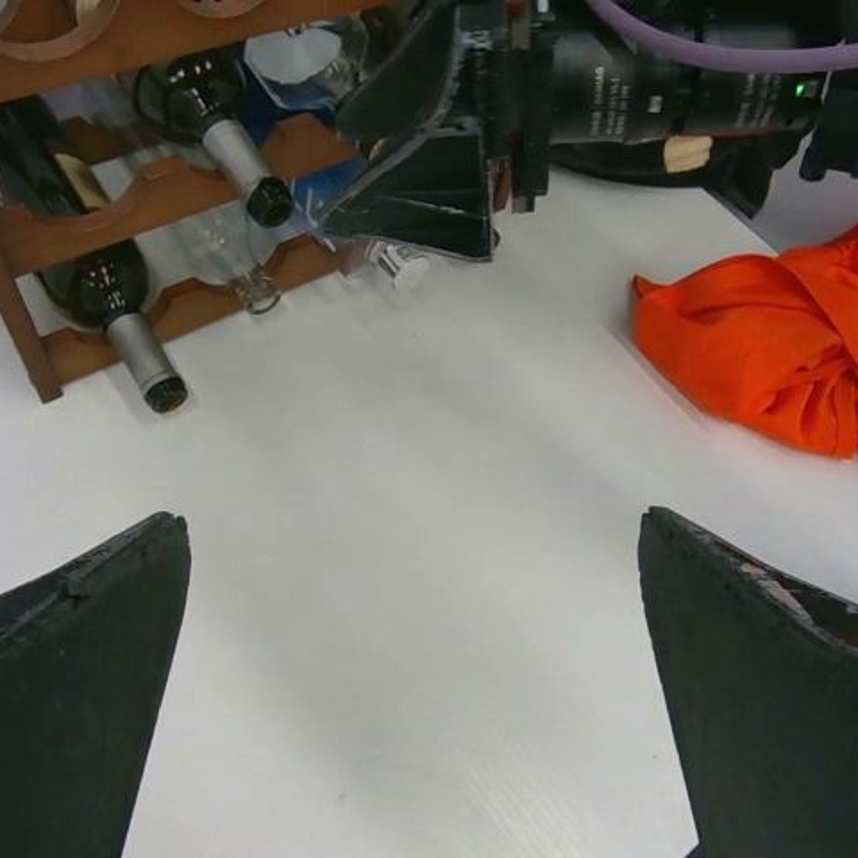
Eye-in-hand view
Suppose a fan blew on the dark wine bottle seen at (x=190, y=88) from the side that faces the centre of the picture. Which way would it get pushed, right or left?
left
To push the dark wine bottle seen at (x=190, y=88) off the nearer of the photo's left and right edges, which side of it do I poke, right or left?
right
